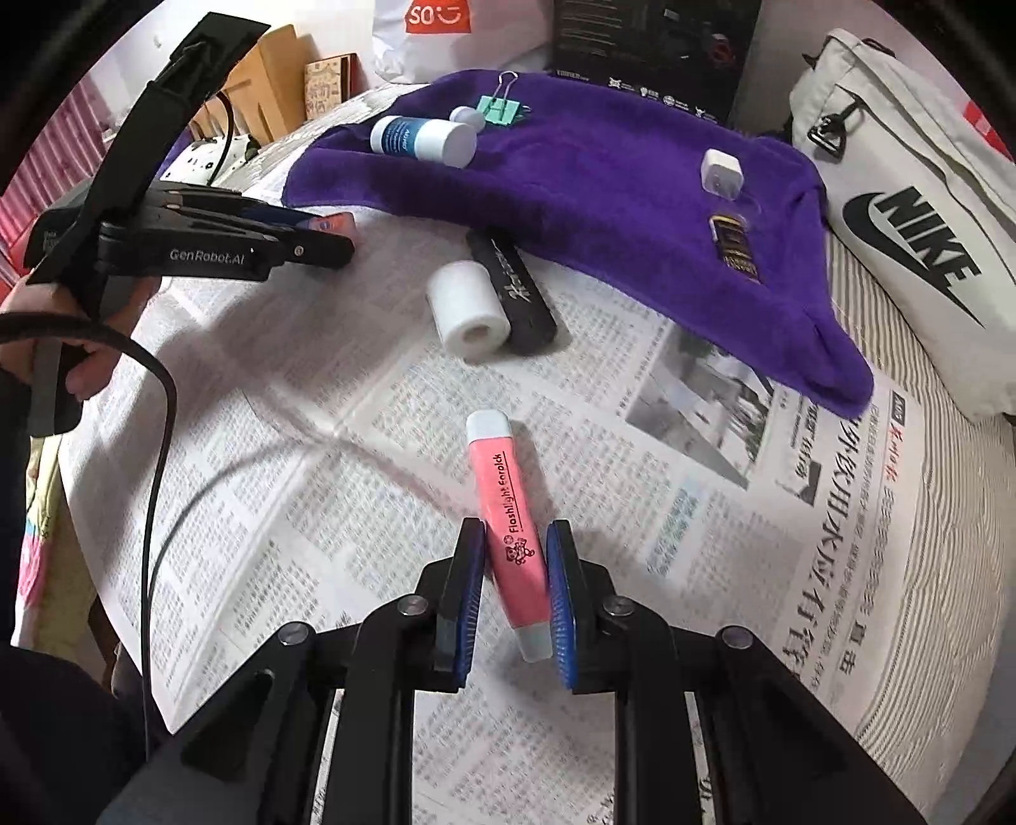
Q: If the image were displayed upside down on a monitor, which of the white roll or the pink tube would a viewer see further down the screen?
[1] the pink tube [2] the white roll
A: [2]
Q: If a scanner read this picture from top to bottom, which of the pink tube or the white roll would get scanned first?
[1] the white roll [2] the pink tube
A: [1]
